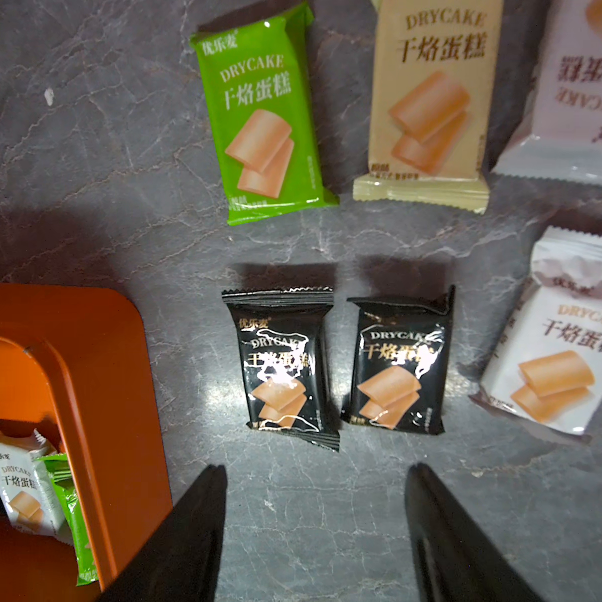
Where is the green packet @ (252, 59) relative to my fingertips, in my own frame? Answer in a sentence.
It needs 2.5 cm left, 10.6 cm up and 9.7 cm forward.
If I wanted my jaws lined up with the black packet @ (403, 345), how far would I slide sideways? Tell me briefly.
Just about 4.1 cm right.
Required end-effector translation to the white packet @ (600, 285)? Answer in a sentence.
The move is 11.8 cm right, 2.9 cm up and 6.4 cm forward.
